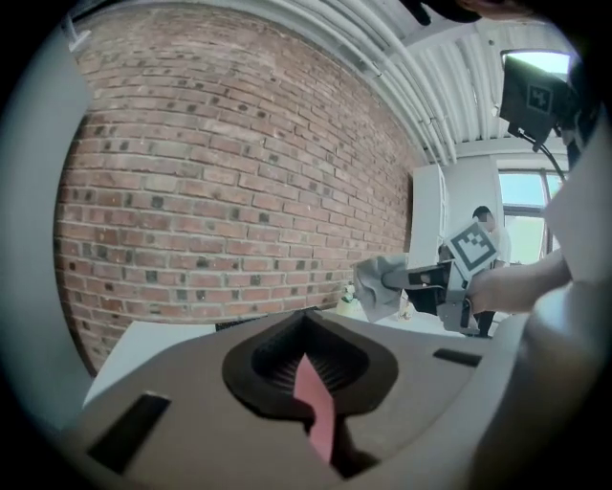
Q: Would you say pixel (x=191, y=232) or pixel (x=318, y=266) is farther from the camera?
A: Pixel (x=318, y=266).
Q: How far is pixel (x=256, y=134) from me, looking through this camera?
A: Approximately 455 millimetres.
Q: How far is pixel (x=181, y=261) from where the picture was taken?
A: Approximately 377 millimetres.
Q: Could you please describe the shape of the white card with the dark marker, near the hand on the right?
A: It is a flat square, tilted at an angle.
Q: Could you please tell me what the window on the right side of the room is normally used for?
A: Letting in daylight and air
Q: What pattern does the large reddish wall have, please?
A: Rows of bricks with pale mortar lines
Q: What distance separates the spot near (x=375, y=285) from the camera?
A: Approximately 249 millimetres.
